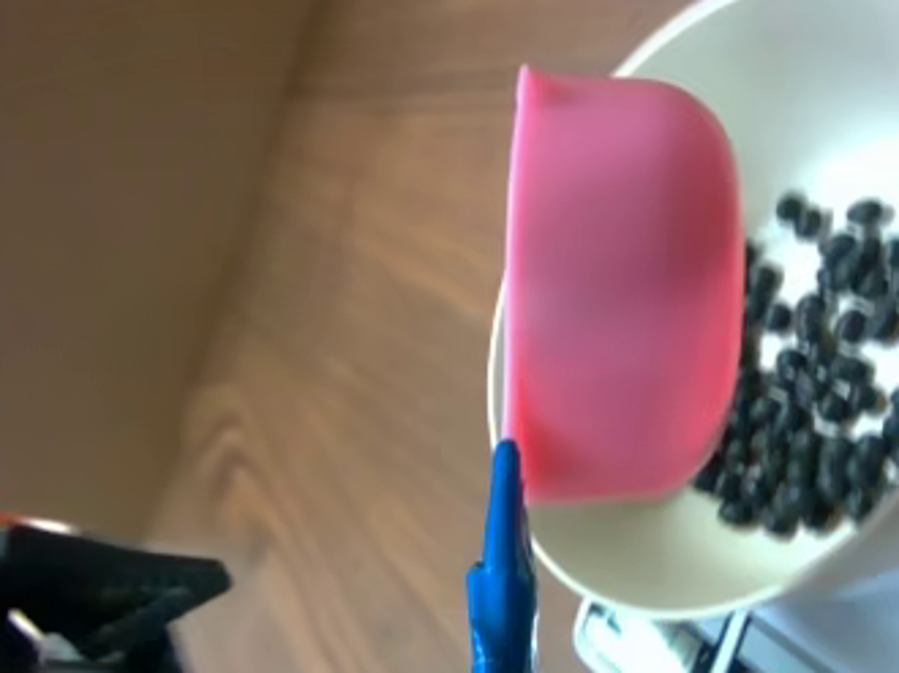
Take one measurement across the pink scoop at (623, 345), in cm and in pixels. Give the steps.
Actual size ≈ 6.3 cm
Endpoints: (623, 80), (623, 497)
Size in pixels = 497 - 80 = 417 px
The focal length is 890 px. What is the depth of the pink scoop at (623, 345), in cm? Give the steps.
Depth = focal length · actual size / size in pixels = 890 · 6.3 / 417 = 13.4 cm
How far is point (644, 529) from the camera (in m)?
0.279
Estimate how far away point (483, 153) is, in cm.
53.3
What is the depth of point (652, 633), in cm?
32.7
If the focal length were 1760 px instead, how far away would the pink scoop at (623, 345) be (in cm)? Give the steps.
Depth = focal length · actual size / size in pixels = 1760 · 6.3 / 417 = 26.6 cm
